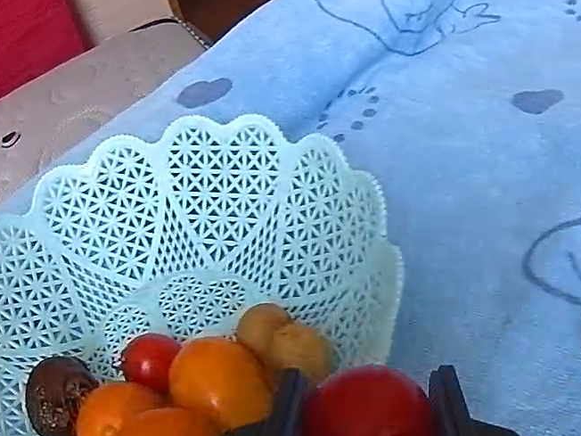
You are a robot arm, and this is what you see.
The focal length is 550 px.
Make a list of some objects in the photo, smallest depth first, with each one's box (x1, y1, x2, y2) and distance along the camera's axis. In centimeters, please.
orange fruit: [169, 337, 273, 432], 18.6 cm
small brown fruit: [265, 321, 333, 384], 19.1 cm
small brown fruit: [235, 303, 291, 363], 21.2 cm

